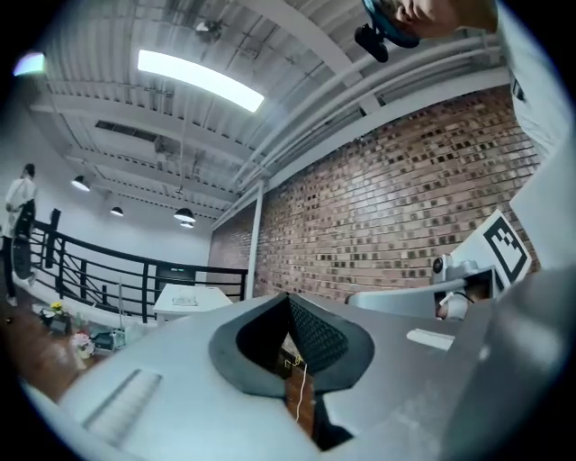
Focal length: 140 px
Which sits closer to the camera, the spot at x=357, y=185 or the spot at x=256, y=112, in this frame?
the spot at x=357, y=185
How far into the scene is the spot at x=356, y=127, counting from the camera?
roughly 1.18 m
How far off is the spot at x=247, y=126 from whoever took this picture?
roughly 1.74 m
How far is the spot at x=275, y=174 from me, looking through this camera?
roughly 2.41 m
